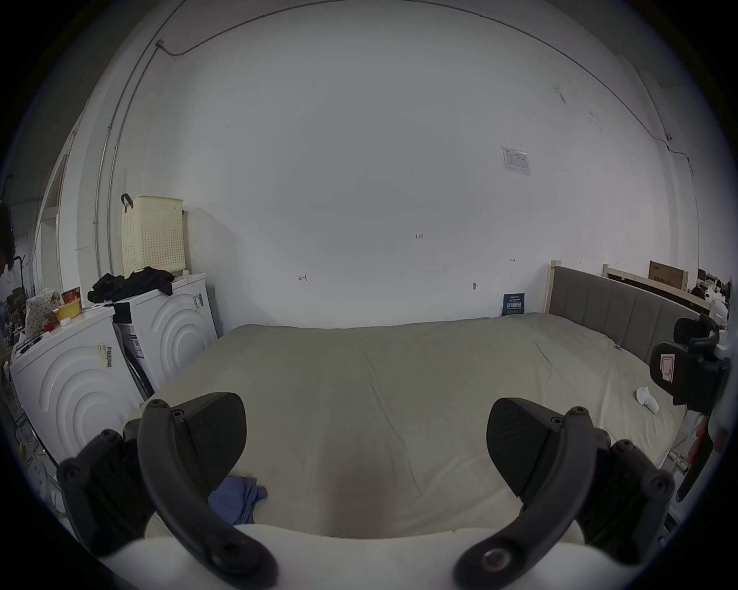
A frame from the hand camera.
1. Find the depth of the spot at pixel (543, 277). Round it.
116 cm.
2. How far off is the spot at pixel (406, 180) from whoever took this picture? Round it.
Close to 103 cm.
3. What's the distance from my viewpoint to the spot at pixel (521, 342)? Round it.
It's roughly 82 cm from the lens.
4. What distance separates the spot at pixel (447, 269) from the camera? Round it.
I'd say 115 cm.
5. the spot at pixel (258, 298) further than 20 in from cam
yes
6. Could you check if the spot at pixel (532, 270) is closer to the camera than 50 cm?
no
